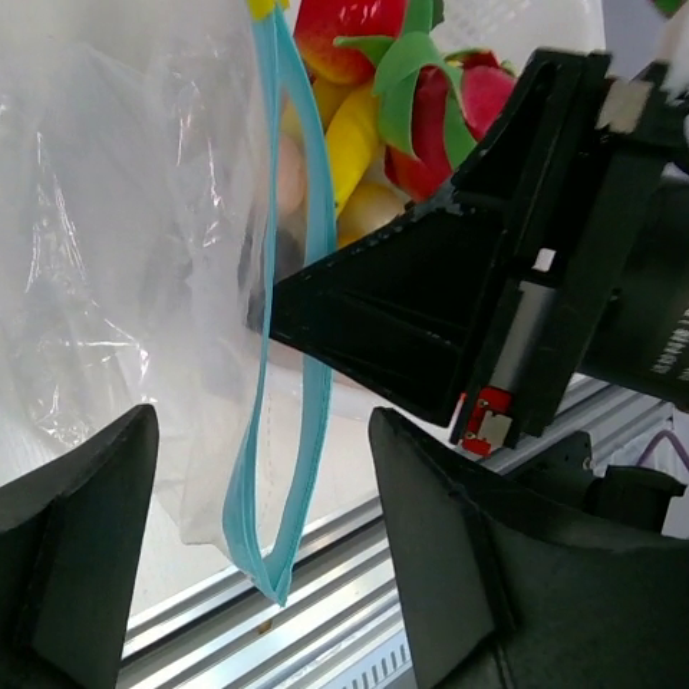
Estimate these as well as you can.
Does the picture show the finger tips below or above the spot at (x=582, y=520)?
above
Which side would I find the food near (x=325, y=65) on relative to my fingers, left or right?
right
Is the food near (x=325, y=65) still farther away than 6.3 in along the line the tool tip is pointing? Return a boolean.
true
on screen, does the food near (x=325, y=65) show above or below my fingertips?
above
